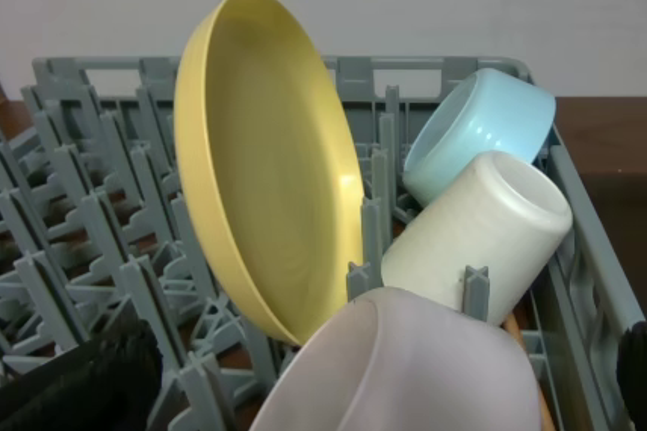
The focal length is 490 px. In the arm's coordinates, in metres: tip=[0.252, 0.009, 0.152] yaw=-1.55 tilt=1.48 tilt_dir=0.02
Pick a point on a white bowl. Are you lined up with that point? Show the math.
White bowl: pixel (411, 372)
Spot straight below the gripper: below the image
Gap right in the image: about 0.007 m
Gap up in the image: about 0.023 m
Image right, in the arm's axes = (cos(yaw), sin(yaw)) = (cos(-1.55), sin(-1.55)) = (0.021, -1.000)
Image up, in the arm's axes = (-sin(yaw), cos(yaw)) = (1.000, 0.021)
Move = gap right * image right + gap up * image up = 0.007 * (0.021, -1.000) + 0.023 * (1.000, 0.021) = (0.023, -0.007) m
New position = tip + move = (0.252, 0.009) + (0.023, -0.007) = (0.275, 0.002) m
Distance to move = sqrt(0.023^2 + (-0.007)^2) = 0.024 m
Lined up (within 0.02 m)? 0.024 >= 0.02, so no
